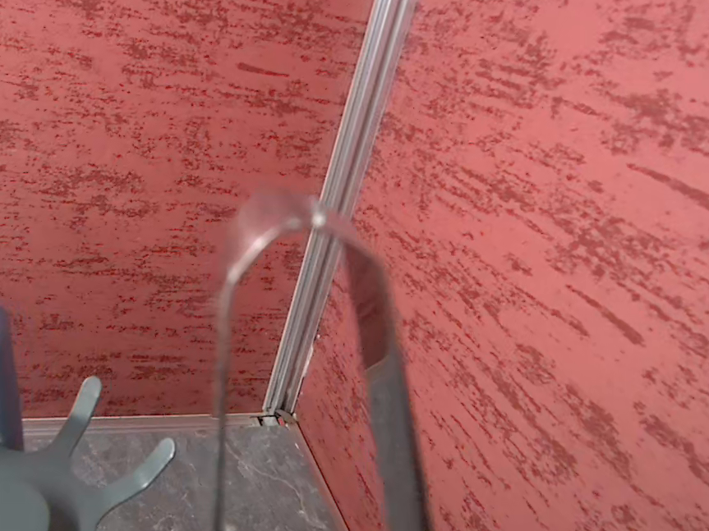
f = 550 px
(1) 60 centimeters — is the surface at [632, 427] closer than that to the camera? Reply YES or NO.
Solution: YES
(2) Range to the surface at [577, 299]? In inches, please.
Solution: About 18.1 inches
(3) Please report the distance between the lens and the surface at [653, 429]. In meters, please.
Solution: About 0.409 meters
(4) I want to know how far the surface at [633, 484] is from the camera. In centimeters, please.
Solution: About 41.8 centimeters
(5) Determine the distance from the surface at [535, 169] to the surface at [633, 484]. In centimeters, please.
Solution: About 22.2 centimeters
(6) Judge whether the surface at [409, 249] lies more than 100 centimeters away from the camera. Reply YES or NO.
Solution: NO
